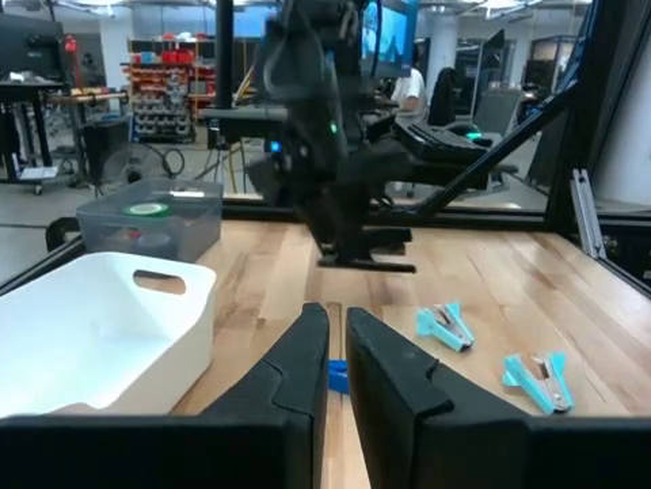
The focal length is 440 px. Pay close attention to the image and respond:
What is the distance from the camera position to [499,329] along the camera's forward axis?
1.536 ft

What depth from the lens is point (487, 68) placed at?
11.029 feet

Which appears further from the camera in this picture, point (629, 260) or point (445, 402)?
point (629, 260)

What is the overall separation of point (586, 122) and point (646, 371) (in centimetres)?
42.4

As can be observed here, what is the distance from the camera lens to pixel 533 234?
28.73 inches

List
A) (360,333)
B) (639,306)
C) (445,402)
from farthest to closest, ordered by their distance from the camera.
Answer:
(639,306) > (360,333) > (445,402)

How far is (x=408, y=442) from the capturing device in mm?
64

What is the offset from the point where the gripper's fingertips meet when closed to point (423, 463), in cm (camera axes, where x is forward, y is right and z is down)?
(-5.1, 1.0, 0.9)

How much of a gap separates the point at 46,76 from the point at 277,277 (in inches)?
125.73

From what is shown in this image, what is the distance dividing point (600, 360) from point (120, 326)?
454 millimetres

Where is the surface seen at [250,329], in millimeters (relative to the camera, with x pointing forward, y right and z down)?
(446, -78, 87)

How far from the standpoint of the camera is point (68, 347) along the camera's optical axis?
357 millimetres

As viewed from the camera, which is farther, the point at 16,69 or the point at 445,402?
the point at 16,69

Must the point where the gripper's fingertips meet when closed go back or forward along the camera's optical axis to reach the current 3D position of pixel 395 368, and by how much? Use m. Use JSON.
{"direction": "back", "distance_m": 0.036}

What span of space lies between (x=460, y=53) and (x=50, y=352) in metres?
3.54

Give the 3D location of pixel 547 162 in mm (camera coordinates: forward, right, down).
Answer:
(789, 384, -143)

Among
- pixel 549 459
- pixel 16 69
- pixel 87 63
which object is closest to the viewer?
pixel 549 459

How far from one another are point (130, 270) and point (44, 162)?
350.7 cm

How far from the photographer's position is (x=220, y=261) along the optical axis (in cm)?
59.1

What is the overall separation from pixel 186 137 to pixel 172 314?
3.71m

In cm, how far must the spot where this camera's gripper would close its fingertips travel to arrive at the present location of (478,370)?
34.0

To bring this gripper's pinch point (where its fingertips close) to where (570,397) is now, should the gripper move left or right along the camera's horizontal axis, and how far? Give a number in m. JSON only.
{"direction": "right", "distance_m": 0.200}

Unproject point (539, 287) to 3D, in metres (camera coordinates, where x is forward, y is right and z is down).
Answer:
(0.559, 0.263, 0.053)

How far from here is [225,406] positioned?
0.06m

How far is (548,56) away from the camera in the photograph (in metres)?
3.31

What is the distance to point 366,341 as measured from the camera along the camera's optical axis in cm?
8.6

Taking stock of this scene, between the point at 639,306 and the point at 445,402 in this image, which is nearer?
the point at 445,402
